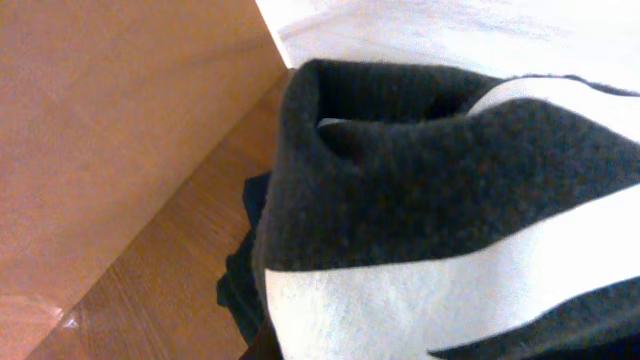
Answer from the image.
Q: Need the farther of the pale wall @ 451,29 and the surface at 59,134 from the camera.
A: The surface at 59,134 is deeper.
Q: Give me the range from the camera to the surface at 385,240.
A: Around 0.060 metres.
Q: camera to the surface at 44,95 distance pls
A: 0.309 metres from the camera.
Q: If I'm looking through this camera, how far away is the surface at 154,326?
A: Looks like 0.357 metres.
